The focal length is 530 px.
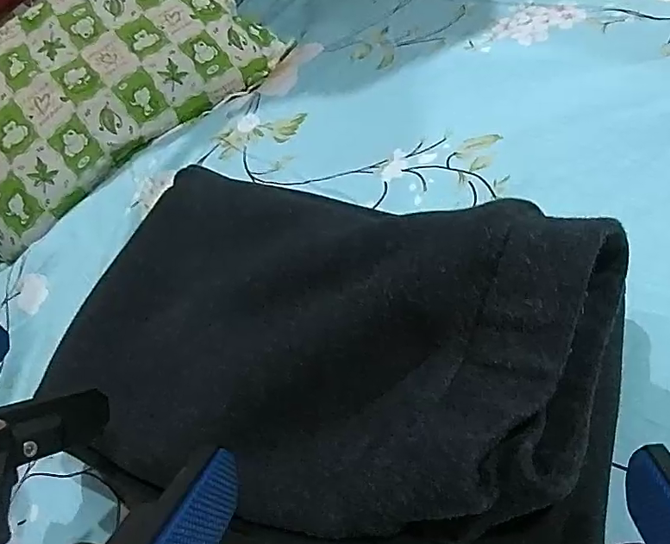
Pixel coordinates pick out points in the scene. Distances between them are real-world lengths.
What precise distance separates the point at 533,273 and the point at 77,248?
35.4 centimetres

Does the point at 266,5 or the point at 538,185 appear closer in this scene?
the point at 538,185

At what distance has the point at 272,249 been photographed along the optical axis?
223 mm

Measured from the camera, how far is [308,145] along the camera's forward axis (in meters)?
0.383

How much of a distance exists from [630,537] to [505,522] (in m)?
0.061

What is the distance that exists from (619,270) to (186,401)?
164 millimetres

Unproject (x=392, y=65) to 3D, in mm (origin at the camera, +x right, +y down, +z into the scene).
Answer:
(42, -167, 405)

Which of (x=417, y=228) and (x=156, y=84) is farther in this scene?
(x=156, y=84)

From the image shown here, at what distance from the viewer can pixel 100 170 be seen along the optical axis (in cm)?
43.8

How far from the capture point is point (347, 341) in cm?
17.4

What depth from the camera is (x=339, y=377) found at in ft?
0.563

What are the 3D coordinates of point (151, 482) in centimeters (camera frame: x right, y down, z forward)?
(-7.3, 7.8, 18.4)

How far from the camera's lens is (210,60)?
465 millimetres

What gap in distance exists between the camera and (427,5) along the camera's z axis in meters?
0.437

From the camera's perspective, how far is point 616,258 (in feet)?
0.521

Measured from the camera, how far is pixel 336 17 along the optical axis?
494mm

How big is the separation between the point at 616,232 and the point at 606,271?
0.015 metres

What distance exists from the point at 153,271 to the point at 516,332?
0.568ft

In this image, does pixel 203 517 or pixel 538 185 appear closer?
pixel 203 517

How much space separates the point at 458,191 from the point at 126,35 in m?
0.348

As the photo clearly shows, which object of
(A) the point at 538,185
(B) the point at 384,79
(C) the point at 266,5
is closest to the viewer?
(A) the point at 538,185

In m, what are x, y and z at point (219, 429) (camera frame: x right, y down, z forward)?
(-0.042, 0.055, 0.180)

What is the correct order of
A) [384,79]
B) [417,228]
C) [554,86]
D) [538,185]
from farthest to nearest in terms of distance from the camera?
[384,79] > [554,86] > [538,185] > [417,228]
